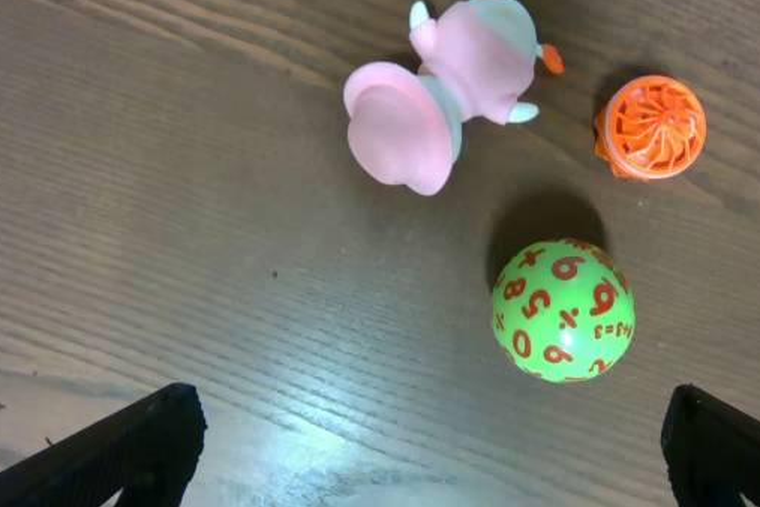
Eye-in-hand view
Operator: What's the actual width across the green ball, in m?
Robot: To fit around the green ball, the fingers should spread 0.060 m.
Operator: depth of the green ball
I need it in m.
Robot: The depth of the green ball is 0.202 m.
